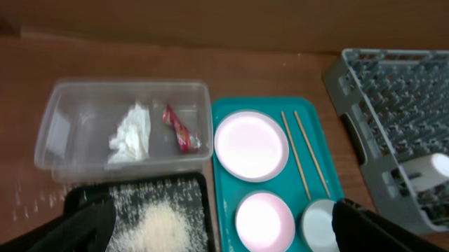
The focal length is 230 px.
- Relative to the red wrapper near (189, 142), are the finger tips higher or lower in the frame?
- Lower.
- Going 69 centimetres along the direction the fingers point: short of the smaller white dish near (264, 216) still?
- No.
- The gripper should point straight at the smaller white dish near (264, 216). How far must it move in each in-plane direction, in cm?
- Right: 8.3 centimetres, down: 31.2 centimetres.
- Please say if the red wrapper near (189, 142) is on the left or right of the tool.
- Left.
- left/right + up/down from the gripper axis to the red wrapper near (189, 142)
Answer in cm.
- Left: 8.0 centimetres, down: 18.5 centimetres.
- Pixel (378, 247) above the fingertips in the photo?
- No.
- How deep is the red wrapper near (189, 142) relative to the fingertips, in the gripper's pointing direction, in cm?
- 37.4 centimetres.
